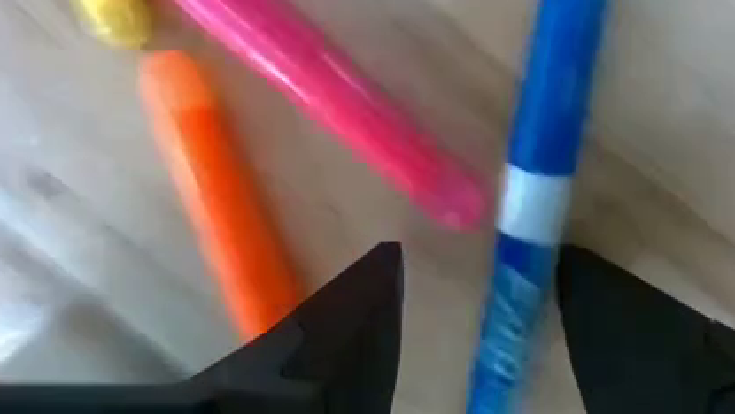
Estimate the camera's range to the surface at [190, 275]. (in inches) 4.9in
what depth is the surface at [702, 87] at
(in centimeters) 8.6cm
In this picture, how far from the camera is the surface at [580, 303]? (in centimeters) 9.2cm
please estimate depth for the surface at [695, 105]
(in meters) 0.087m
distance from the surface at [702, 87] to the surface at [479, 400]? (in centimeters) 6.7cm
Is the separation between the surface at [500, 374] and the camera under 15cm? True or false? true
